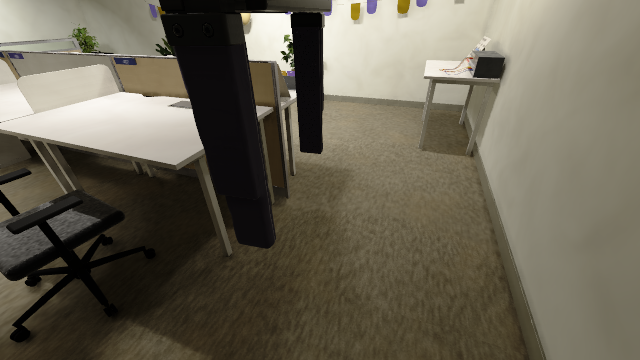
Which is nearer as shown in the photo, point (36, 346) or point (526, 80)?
point (36, 346)

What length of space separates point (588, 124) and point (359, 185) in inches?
56.32

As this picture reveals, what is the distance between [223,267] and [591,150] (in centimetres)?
180.4

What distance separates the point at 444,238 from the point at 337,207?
761mm

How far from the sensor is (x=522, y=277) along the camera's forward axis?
129.2cm

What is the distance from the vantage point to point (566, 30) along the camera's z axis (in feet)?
4.30

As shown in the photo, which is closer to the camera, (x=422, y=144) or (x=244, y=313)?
(x=244, y=313)

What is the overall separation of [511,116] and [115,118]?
102.85 inches

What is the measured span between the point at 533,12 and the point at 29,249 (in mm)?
3162

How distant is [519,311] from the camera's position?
123.8cm

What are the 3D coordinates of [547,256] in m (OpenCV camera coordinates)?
(0.992, 0.334, 1.121)

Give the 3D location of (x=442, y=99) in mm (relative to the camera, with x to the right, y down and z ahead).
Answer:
(1822, -1197, 3822)

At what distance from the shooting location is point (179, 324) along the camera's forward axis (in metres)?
1.24

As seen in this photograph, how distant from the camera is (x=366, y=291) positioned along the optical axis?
54.06 inches

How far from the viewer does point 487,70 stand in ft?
7.33

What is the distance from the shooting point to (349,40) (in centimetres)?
385.3

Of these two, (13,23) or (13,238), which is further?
(13,23)

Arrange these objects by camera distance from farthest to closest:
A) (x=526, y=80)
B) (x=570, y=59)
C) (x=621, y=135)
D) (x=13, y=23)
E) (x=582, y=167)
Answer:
(x=13, y=23) > (x=526, y=80) > (x=570, y=59) > (x=582, y=167) > (x=621, y=135)

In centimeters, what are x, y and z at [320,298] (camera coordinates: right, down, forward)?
(0.3, 62.0, 134.4)

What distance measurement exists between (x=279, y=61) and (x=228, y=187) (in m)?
4.76

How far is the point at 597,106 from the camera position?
984 millimetres

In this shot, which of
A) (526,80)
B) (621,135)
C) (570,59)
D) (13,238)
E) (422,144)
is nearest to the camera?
(621,135)

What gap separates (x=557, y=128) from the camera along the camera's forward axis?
1228 mm
